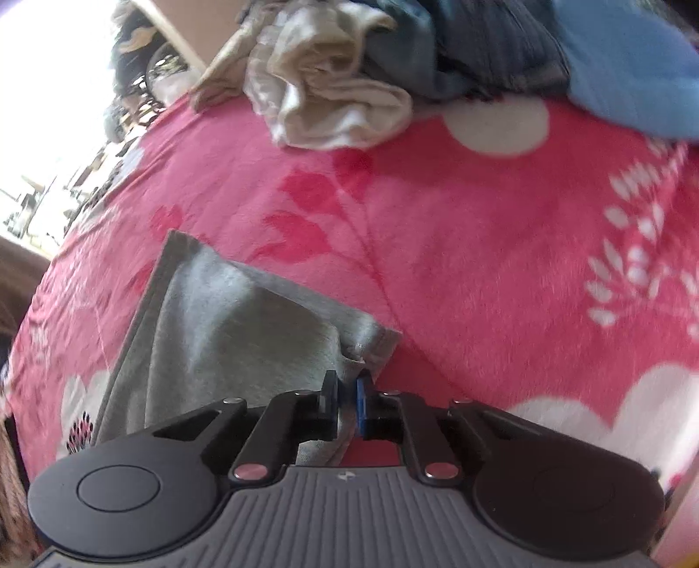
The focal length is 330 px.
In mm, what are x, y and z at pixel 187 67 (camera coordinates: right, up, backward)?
(-802, 1157, -1179)

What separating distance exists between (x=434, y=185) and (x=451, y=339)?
0.111 metres

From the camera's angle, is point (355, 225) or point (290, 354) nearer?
point (290, 354)

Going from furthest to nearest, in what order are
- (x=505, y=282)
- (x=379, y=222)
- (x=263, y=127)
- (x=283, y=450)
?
(x=263, y=127) > (x=379, y=222) > (x=505, y=282) > (x=283, y=450)

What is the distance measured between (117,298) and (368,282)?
309 millimetres

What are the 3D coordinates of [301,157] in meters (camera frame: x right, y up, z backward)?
(-0.043, 0.130, -0.279)

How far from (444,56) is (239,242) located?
23.6 centimetres

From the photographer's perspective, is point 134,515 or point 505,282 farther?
point 505,282

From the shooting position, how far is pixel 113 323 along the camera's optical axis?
307 mm

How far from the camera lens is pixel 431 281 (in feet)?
0.635

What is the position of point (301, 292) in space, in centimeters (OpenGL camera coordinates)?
(-3.0, 0.5, -20.5)

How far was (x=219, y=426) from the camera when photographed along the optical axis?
0.241 ft

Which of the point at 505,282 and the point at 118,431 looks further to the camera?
the point at 118,431

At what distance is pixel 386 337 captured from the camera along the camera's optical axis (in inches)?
6.93

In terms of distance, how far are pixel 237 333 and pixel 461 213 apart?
165mm

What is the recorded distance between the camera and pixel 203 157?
351 mm

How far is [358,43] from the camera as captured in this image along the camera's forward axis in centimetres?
20.7

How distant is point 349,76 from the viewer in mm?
228

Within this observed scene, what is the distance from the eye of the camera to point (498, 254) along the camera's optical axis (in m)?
0.184

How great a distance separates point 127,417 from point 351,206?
0.264m

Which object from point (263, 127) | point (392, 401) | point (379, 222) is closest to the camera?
point (392, 401)

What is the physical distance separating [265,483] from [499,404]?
14.1 cm

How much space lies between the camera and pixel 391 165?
23.7 cm
